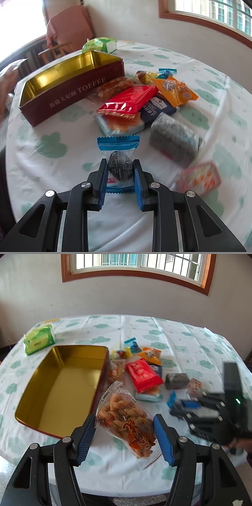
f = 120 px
**How far does the camera sit from the dark round sweet @ x=119, y=164?**
4.2 inches

**Along the viewing direction, how far away is the small red-patterned packet @ x=199, y=178?**
3.7 inches

**I need to know which of the tin @ x=72, y=91 and the spot at pixel x=85, y=68 is farther from the camera.**
the spot at pixel x=85, y=68

**How far does the spot at pixel x=91, y=105 lie from the point of view of this shot?**
8.2 inches

**Is the spot at pixel x=190, y=55 farther from the camera than the spot at pixel x=125, y=37, or is it the other way around?**
the spot at pixel x=125, y=37

